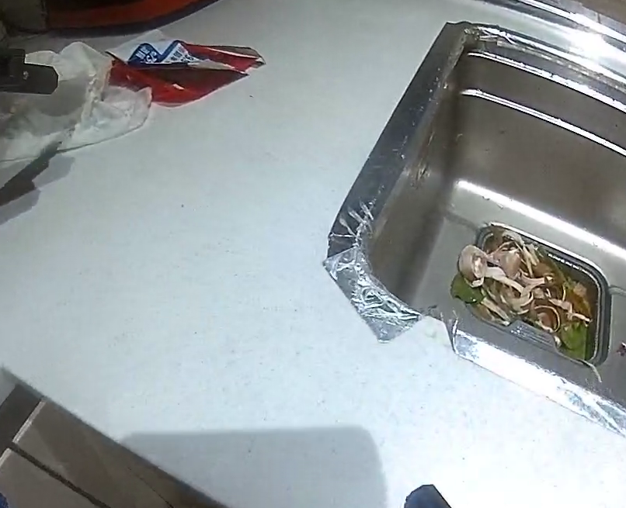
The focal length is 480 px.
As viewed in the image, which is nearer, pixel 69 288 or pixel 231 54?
pixel 69 288

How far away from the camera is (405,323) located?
19.6 centimetres

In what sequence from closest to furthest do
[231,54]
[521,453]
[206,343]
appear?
[521,453], [206,343], [231,54]

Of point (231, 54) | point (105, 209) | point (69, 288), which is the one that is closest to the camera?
point (69, 288)

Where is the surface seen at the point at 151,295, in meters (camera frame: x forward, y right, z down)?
(0.208, -0.073, 0.018)

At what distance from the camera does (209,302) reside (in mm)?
205

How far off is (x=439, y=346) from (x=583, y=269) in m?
0.401

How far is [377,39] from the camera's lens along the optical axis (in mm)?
398

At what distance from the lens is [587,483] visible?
5.86 inches

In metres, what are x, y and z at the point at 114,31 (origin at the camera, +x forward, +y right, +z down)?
(0.469, -0.202, -0.263)

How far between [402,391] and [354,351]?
2.5 centimetres

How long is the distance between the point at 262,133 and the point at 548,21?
1.374ft

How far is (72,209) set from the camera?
0.254 m

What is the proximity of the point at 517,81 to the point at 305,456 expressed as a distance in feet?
1.480

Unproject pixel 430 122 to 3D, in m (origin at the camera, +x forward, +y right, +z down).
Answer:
(0.322, 0.084, -0.093)

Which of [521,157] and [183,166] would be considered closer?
[183,166]

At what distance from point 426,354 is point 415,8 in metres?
0.422

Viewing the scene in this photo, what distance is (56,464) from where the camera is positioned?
24.8cm

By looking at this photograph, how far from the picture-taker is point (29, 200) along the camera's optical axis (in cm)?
26.5

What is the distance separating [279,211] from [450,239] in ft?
1.002

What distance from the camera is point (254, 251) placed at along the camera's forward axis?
0.224 m

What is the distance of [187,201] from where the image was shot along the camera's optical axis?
0.252m

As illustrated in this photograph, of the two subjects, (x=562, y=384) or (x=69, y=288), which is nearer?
(x=562, y=384)
